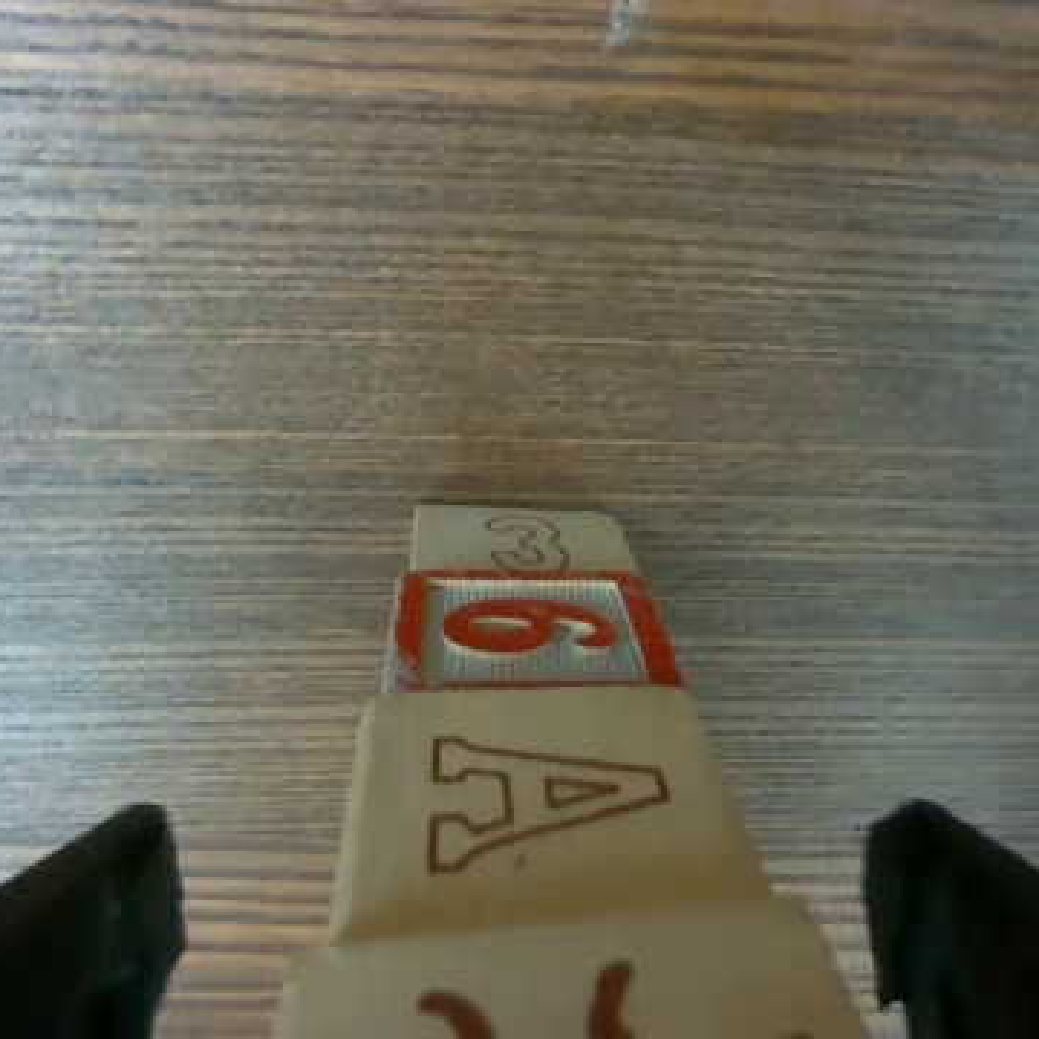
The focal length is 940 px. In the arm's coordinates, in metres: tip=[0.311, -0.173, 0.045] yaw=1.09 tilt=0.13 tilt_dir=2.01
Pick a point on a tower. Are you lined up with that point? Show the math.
Tower: pixel (535, 795)
Going straight down, the gripper lands at: (504, 609)
Error right in the picture ~ -0.001 m
Error up in the picture ~ 0.020 m, ignoring height (the point only appears below the landing spot because of the viewpoint)
Picture right, in the arm's axes = (cos(yaw), sin(yaw)) = (cos(1.09), sin(1.09)) = (0.462, 0.887)
Picture up, in the arm's axes = (-sin(yaw), cos(yaw)) = (-0.887, 0.462)
Move = error right * picture right + error up * picture up = -0.001 * (0.462, 0.887) + 0.020 * (-0.887, 0.462) = (-0.018, 0.008) m
Goal = tip + move = (0.311, -0.173) + (-0.018, 0.008) = (0.293, -0.165) m
Distance to move = sqrt((-0.018)**2 + 0.008**2) = 0.01970 m
Lined up (within 0.02 m)? 0.01970 < 0.02, so yes
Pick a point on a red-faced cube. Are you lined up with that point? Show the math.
Red-faced cube: pixel (535, 627)
Going straight down, the gripper lands at: (504, 609)
Error right in the picture ~ 0.001 m
Error up in the picture ~ 0.020 m
Picture right, in the arm's axes = (cos(yaw), sin(yaw)) = (cos(1.09), sin(1.09)) = (0.462, 0.887)
Picture up, in the arm's axes = (-sin(yaw), cos(yaw)) = (-0.887, 0.462)
Move = error right * picture right + error up * picture up = 0.001 * (0.462, 0.887) + 0.020 * (-0.887, 0.462) = (-0.017, 0.010) m
Goal = tip + move = (0.311, -0.173) + (-0.017, 0.010) = (0.294, -0.163) m
Distance to move = sqrt((-0.017)**2 + 0.010**2) = 0.01972 m
Lined up (within 0.02 m)? 0.01972 < 0.02, so yes
